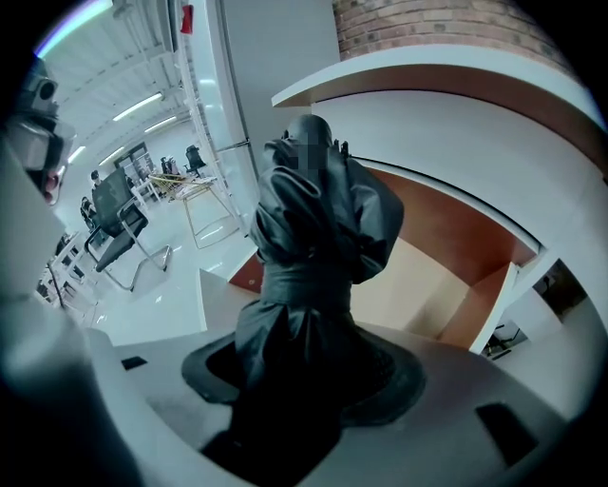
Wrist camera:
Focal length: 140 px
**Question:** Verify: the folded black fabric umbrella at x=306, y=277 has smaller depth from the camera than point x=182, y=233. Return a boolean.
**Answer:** true

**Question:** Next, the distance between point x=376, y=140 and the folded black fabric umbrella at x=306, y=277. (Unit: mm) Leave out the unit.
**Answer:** 151

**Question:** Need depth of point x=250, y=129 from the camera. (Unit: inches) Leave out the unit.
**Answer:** 14.7

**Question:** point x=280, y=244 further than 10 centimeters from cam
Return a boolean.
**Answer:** false

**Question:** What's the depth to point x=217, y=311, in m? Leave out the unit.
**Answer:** 0.165

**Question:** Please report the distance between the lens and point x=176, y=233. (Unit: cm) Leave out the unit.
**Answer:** 136.6

